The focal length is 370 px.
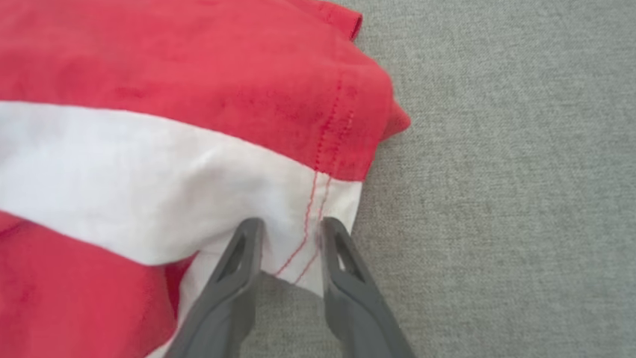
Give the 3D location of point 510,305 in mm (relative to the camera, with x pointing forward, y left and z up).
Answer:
(112, -58, -39)

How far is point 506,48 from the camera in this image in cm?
15.0

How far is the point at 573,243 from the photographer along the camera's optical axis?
0.12 m

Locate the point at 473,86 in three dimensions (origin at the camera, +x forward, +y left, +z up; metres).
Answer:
(0.143, -0.059, 0.035)

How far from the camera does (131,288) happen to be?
8.9cm

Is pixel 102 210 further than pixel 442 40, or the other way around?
pixel 442 40

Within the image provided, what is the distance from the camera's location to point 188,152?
3.41 inches

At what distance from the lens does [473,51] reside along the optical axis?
15.1cm

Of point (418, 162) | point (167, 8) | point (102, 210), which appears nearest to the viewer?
point (102, 210)

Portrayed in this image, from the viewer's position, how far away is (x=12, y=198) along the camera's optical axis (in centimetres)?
8.7

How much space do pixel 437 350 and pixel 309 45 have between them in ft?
0.32

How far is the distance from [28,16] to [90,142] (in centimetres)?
3.8

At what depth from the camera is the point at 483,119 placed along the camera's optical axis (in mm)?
137

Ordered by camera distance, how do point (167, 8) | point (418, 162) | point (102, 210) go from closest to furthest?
point (102, 210) → point (167, 8) → point (418, 162)

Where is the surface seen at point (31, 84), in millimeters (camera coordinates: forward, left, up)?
(82, 67, 22)

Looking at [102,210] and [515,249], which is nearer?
[102,210]

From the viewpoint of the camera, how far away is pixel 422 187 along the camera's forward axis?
0.420 ft

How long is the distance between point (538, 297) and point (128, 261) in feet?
0.39

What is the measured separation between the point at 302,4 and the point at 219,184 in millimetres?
95

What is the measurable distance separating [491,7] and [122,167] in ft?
0.52

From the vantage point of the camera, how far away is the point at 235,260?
3.25 inches

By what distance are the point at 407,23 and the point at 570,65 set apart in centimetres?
6.5

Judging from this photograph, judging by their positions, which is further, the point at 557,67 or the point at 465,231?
the point at 557,67
